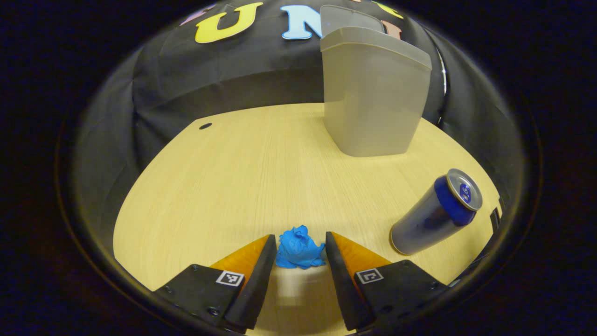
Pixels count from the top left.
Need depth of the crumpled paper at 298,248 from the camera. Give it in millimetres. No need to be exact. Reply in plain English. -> The depth of the crumpled paper at 298,248 is 120 mm.
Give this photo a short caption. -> Gripper over a wooden tabletop
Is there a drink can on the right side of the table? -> Yes, a drink can stands on the right side.
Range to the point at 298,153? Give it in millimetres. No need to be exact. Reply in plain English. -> The estimated depth of the point at 298,153 from the camera is 305 mm.
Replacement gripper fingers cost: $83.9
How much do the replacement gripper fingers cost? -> $83.9
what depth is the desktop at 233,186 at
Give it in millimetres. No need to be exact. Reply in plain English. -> The desktop at 233,186 has a depth from the camera of 240 mm.
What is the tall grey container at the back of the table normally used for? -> Holding rubbish
